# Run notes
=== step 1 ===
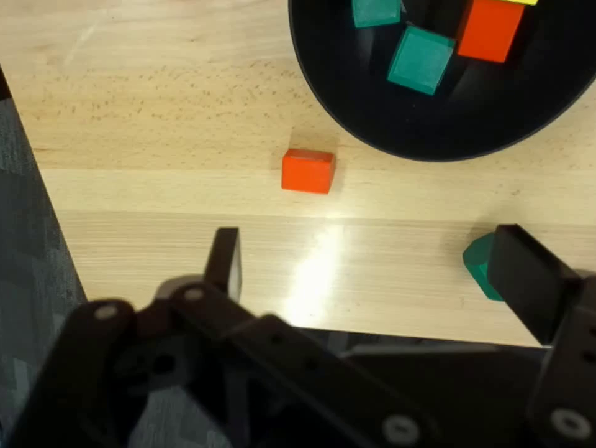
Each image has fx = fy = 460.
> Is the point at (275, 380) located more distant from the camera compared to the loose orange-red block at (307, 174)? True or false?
False
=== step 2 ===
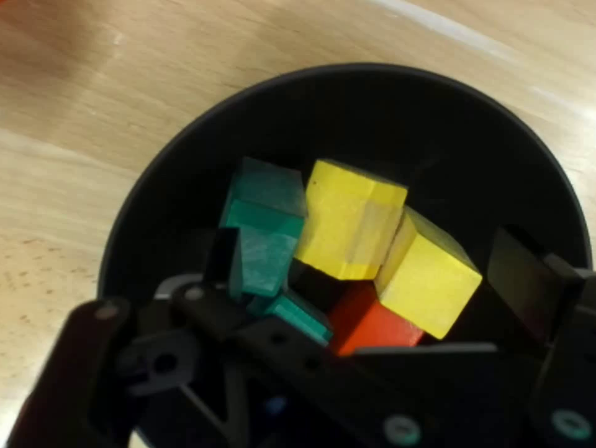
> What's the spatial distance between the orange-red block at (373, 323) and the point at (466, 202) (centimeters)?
Approx. 6.8cm
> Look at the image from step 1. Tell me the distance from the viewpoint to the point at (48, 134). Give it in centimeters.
Approx. 40.4cm
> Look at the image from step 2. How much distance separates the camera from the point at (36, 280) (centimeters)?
Approx. 20.9cm
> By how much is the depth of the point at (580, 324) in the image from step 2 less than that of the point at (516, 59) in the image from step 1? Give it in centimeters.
19.0cm
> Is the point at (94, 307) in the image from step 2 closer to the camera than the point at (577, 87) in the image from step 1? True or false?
True
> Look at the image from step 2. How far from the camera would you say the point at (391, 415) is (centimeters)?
Approx. 6.9cm
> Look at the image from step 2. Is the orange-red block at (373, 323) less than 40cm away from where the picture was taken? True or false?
True
